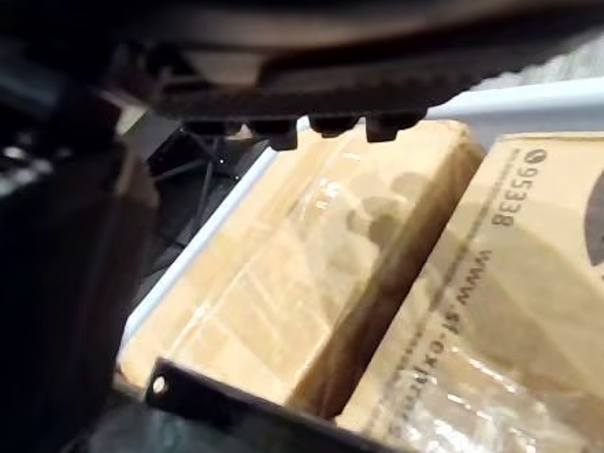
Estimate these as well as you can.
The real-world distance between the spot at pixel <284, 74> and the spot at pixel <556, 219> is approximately fourteen centimetres.
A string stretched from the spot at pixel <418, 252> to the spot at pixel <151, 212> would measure fourteen centimetres.
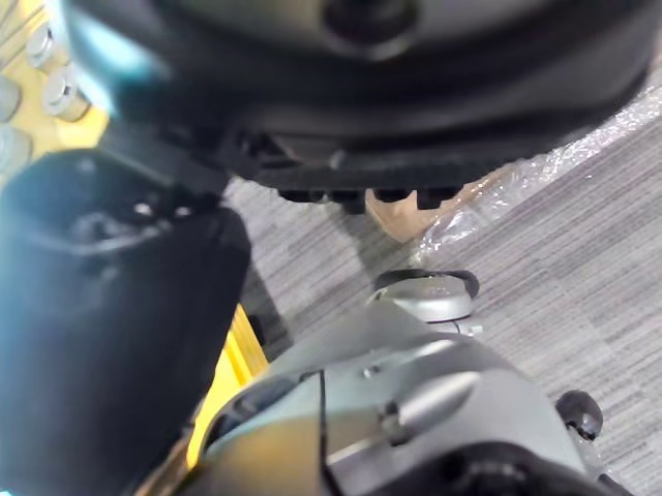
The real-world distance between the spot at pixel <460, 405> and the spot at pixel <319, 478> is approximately four centimetres.
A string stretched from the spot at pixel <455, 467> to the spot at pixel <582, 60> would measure eight centimetres.
